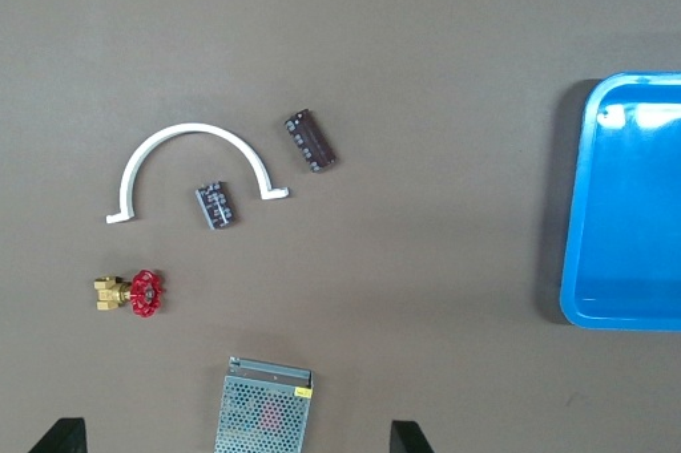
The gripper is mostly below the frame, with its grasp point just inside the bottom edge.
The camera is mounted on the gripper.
In the hand cam, gripper up or down to aim squarely at the smaller at <302, 128>? -> up
how far ahead along the gripper direction is the smaller at <302, 128> -> 0.384 m
So if I just push forward from here, do I pass within 0.05 m of the red-wheeled brass valve at <142, 291>? -> no
Along the approach direction, how far is the red-wheeled brass valve at <142, 291> past the fingertips? -> 0.398 m
how far is the smaller at <302, 128> off the gripper centerline, left or right? -> right by 0.043 m
